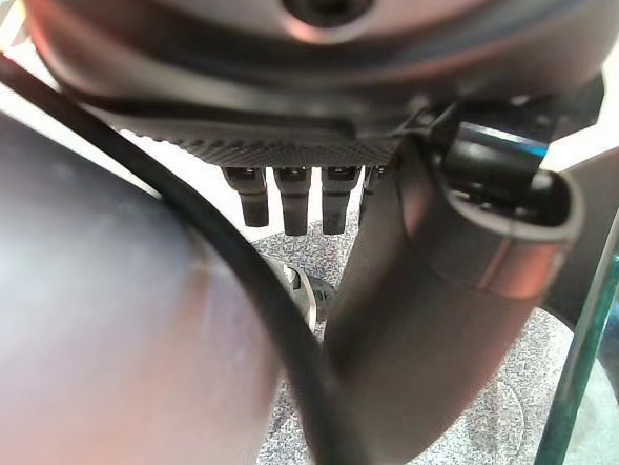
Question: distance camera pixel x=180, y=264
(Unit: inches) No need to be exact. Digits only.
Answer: 3

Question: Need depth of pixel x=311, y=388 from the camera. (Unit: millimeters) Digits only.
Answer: 84

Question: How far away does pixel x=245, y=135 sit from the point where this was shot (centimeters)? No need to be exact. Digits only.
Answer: 7

